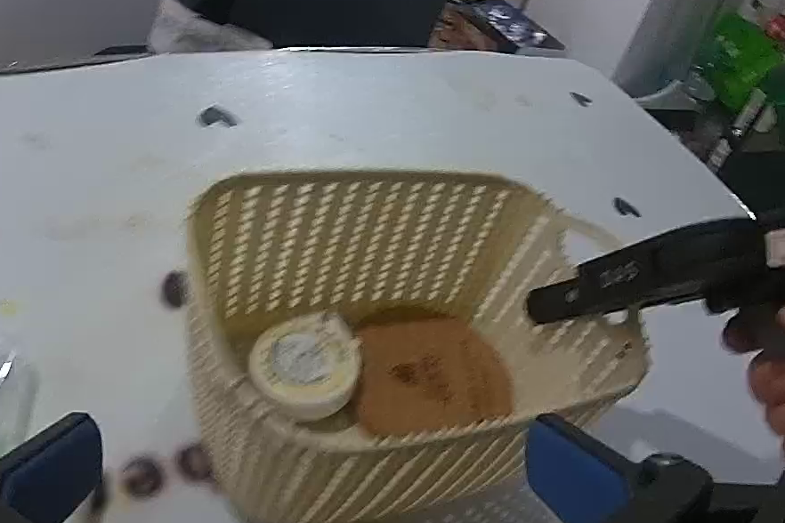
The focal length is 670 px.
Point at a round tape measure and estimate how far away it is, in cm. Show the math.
Location: (306, 364)
Edges: (279, 325), (340, 410)
Span in the image = sqrt((340 - 279)^2 + (410 - 325)^2) = 105 px
Physical span: about 5.0 cm
Distance = focal length * physical span / span in the image = 670 * 5.0 / 105 = 31.9 cm
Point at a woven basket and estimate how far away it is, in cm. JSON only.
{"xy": [405, 471], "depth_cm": 22.5}
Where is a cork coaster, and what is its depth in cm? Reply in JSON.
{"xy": [431, 374], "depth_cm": 34.4}
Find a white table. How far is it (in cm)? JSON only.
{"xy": [4, 186], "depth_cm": 37.8}
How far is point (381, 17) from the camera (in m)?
0.781
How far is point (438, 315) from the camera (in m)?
0.374
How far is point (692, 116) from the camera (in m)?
1.678
